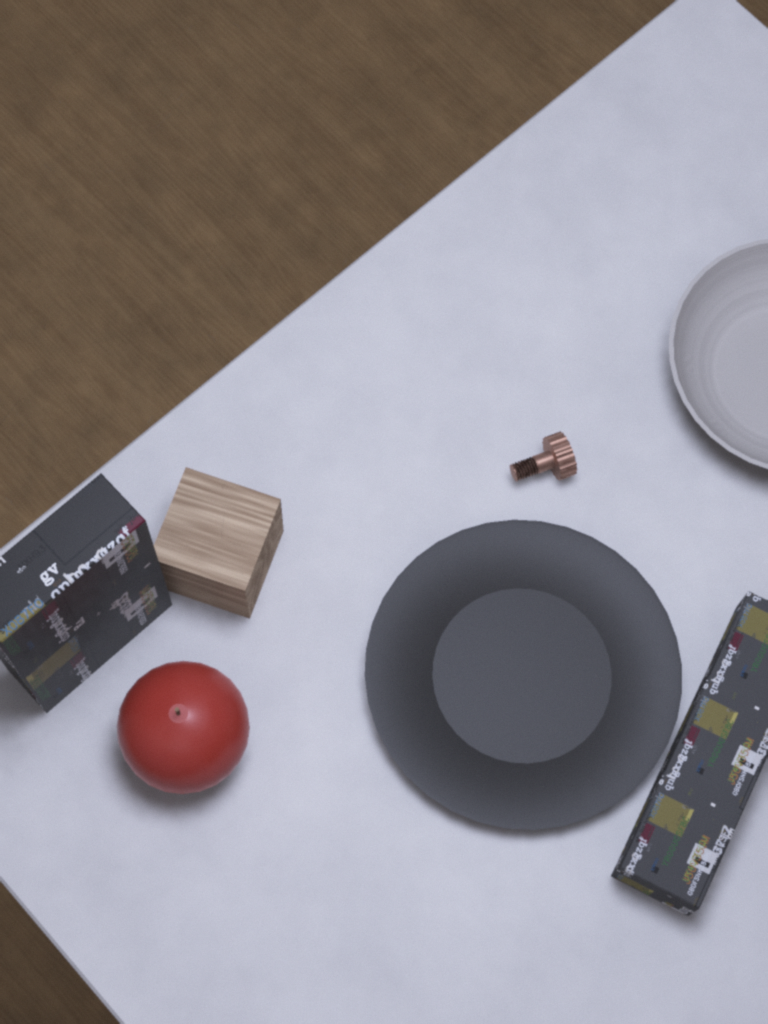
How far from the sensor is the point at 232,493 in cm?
107.0

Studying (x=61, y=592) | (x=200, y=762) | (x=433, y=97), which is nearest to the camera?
(x=61, y=592)

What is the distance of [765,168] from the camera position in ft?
3.997

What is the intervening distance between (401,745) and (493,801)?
0.207 feet

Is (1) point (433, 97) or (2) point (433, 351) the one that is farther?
(1) point (433, 97)

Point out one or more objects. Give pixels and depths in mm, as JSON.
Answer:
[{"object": "cube", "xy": [218, 541], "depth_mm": 1060}, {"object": "plate", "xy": [523, 674], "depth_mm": 1096}]

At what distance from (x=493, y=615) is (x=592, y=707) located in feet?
0.268

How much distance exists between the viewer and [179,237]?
2065 mm

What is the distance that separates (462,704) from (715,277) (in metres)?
0.321

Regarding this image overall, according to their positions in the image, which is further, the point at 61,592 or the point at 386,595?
the point at 386,595

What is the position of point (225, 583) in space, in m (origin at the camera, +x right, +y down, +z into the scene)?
(-0.092, 0.042, 1.052)

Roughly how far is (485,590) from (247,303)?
99.4 cm

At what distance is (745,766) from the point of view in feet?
3.436

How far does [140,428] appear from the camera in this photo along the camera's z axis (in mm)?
1988

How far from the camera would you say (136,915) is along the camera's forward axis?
1.048 metres

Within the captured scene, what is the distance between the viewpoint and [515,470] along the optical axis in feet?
3.682

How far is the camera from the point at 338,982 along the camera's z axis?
103.9cm

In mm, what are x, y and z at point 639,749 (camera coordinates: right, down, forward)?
(152, 141, 1074)
